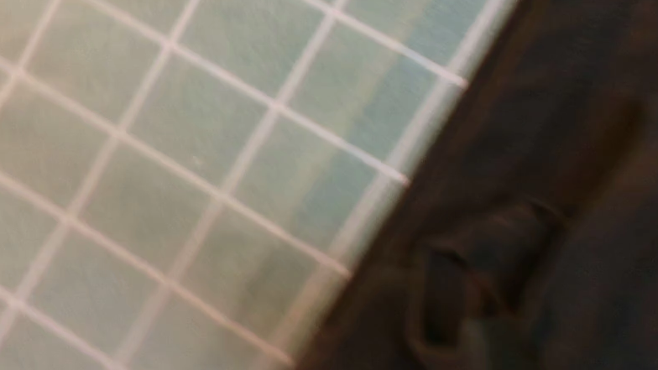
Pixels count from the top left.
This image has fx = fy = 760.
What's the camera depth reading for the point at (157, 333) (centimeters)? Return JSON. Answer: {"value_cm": 28.5}
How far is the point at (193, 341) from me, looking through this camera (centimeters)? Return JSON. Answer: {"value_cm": 28.2}
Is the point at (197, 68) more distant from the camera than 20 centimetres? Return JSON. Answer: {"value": true}
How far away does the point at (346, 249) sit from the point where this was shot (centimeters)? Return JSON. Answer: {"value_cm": 26.9}
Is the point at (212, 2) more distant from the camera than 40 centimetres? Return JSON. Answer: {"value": false}
